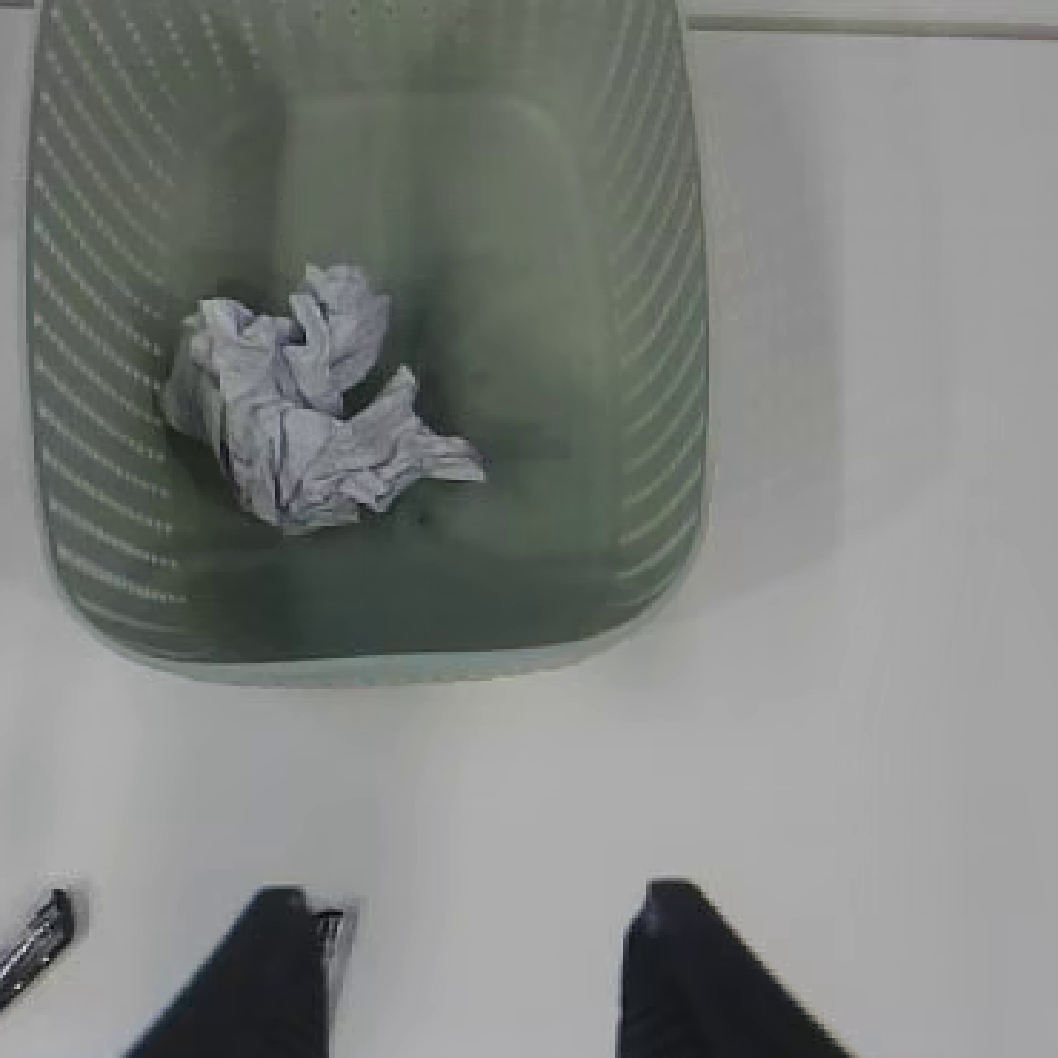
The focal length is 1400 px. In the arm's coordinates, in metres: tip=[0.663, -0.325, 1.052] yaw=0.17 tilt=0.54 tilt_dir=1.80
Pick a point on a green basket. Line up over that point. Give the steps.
Green basket: at (490, 155)
Where the gripper would land: (481, 829)
Gap right in the image ≈ 0.005 m
Gap up in the image ≈ 0.198 m
Image right, in the arm's axes = (cos(yaw), sin(yaw)) = (cos(0.17), sin(0.17)) = (0.986, 0.169)
Image up, in the arm's axes = (-sin(yaw), cos(yaw)) = (-0.169, 0.986)
Move = gap right · image right + gap up · image up = 0.005 · (0.986, 0.169) + 0.198 · (-0.169, 0.986) = (-0.029, 0.196) m
Target = tip + move = (0.663, -0.325) + (-0.029, 0.196) = (0.634, -0.129) m
Distance to move = √((-0.029)² + 0.196²) = 0.198 m
Lined up before the move (within 0.02 m)? 0.198 ≥ 0.02, so no
